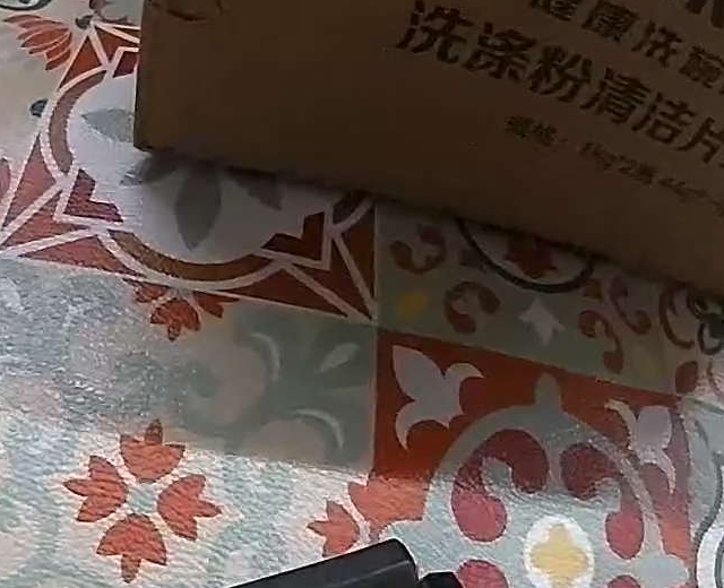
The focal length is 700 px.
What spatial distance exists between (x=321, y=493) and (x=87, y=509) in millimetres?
46

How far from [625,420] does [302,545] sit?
9.5cm

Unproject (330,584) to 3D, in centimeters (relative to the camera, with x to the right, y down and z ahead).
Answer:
(-0.4, 4.3, 9.7)

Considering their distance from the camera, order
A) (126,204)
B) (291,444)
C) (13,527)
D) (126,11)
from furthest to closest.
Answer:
(126,11) → (126,204) → (291,444) → (13,527)

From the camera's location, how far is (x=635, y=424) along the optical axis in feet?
0.57

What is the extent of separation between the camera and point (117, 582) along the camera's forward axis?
111 millimetres

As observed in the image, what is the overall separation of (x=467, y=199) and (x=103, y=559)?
119 millimetres

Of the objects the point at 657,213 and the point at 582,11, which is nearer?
the point at 582,11

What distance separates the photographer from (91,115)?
0.569ft

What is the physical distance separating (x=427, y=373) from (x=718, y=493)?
0.309 feet

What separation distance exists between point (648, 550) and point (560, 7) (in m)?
0.12

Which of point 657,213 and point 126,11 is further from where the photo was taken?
point 126,11

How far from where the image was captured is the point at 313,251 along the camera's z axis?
0.554 feet

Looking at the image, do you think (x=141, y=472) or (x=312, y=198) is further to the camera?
(x=312, y=198)

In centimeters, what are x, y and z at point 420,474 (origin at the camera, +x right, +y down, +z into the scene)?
(1.3, 3.7, 14.4)

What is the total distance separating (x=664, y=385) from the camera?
18.6cm

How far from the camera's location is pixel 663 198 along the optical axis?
0.17 m

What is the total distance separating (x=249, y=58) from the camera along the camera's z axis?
136 millimetres

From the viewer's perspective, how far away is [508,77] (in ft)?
0.46

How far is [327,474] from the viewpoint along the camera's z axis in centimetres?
13.7

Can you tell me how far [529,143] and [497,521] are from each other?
0.278ft

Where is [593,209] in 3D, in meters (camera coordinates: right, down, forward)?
(0.061, -0.023, 0.175)

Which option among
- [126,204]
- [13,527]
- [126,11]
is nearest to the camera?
[13,527]
